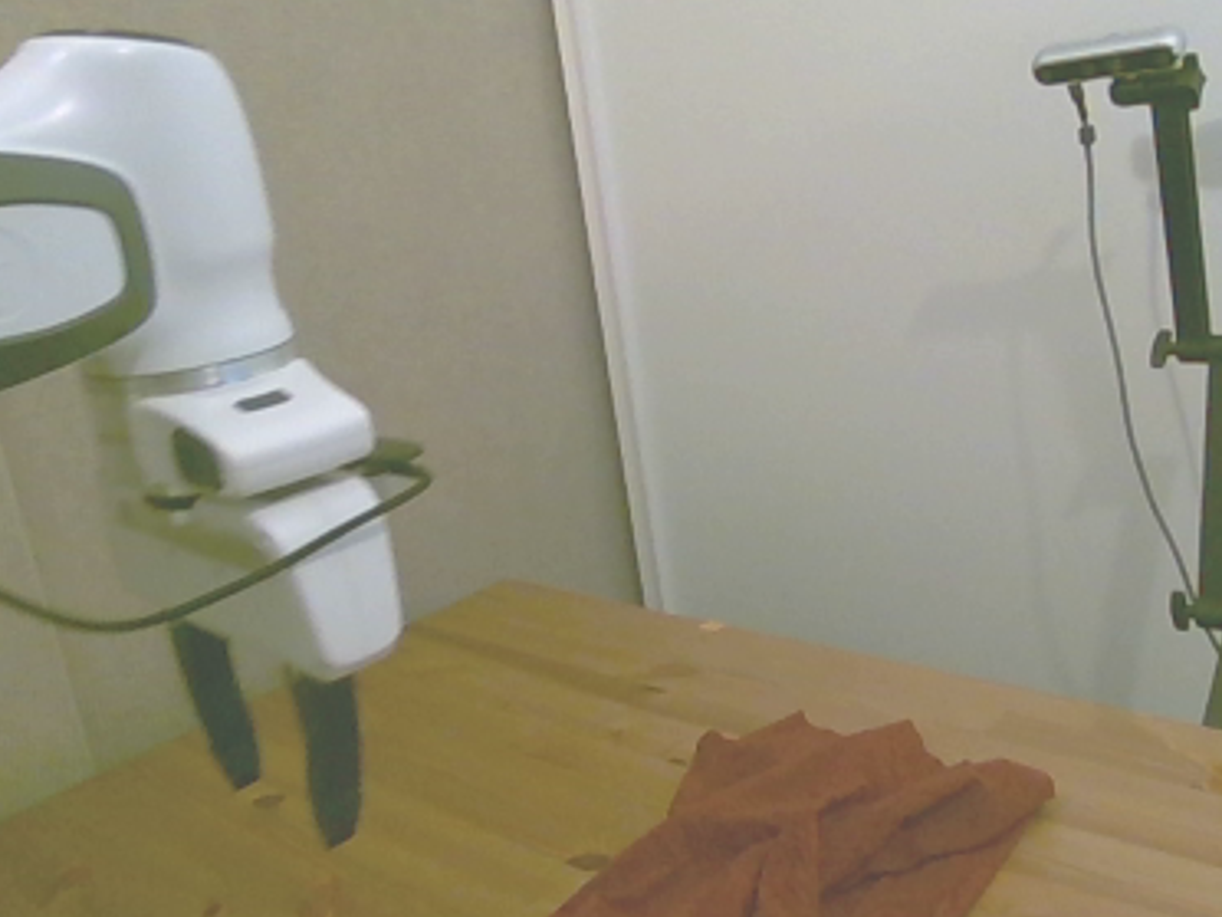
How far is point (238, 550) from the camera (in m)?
0.544
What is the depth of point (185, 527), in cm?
58.0
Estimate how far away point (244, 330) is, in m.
0.527
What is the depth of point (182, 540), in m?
0.580
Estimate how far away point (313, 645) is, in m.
0.520
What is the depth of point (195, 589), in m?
0.584
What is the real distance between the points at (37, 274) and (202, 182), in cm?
7.8
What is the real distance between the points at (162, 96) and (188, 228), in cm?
5.0
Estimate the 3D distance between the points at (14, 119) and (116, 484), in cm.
20.4
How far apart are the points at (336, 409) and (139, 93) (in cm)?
14.1
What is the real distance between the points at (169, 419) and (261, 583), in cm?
7.8
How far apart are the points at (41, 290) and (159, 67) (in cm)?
10.2
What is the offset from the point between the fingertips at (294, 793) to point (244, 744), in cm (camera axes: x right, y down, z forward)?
-3.1, -1.8, 2.2
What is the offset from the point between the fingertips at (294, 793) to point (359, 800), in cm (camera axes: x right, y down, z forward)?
4.0, -0.5, -3.0
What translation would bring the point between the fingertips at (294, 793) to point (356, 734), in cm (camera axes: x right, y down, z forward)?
4.1, -3.8, -4.3
